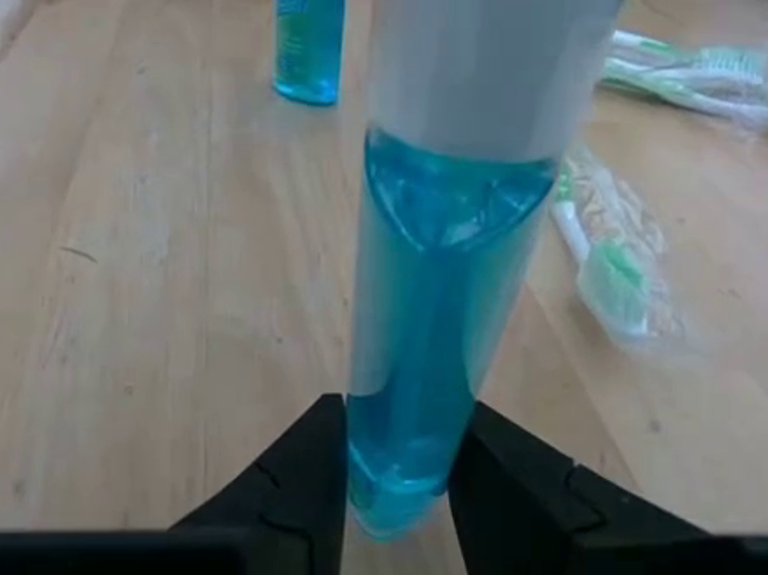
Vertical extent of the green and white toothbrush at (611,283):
1.6 cm
